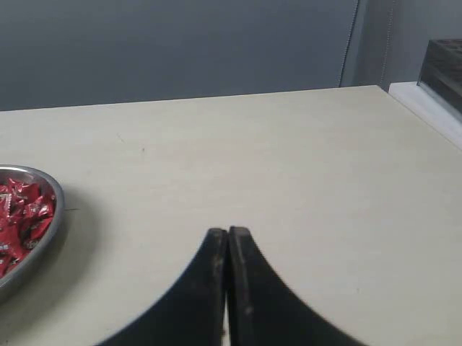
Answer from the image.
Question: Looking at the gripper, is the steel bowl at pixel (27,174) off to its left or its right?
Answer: left

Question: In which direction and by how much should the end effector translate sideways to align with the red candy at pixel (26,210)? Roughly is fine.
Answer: 0.21 m left

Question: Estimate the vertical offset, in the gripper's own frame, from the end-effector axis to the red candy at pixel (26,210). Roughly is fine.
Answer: 0.11 m down

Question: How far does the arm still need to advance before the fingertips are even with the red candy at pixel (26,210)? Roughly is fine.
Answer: 0.24 m

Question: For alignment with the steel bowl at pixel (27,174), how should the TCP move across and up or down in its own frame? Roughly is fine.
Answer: 0.23 m left, 0.09 m down

